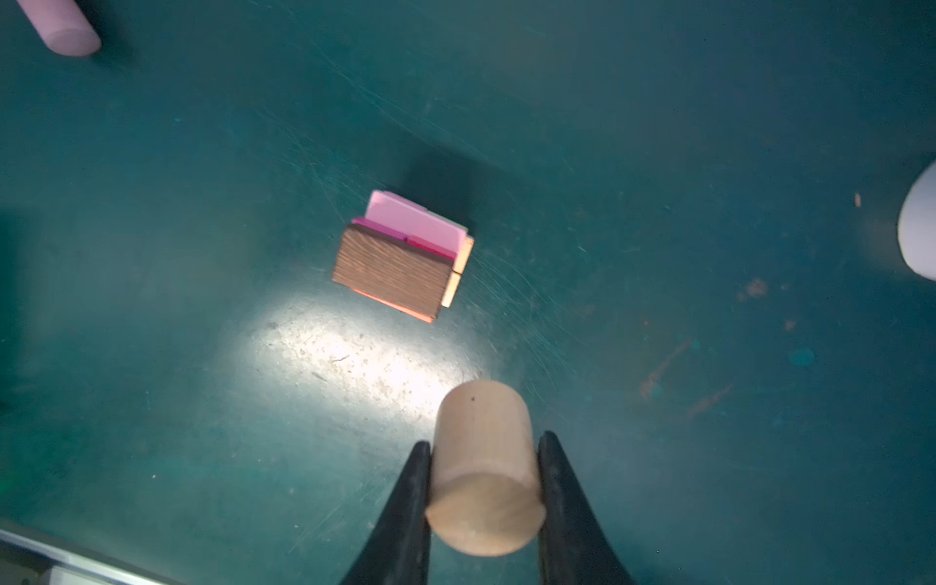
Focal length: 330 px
Q1. Could you tell me whether the dark brown block would fit into a gap 1.4 cm wide? (yes/no)
A1. No.

Q2. How wide is the tan cylinder at [485, 513] where the fingers would close on it? Use cm. Roughly is fine.
A2. 3 cm.

Q3. Identify whichever of the dark brown block and the tan cylinder at [485, 513] lies farther from the camera.
A3. The dark brown block.

Q4. What does the dark brown block measure lengthwise? Use cm. Roughly is fine.
A4. 6 cm.

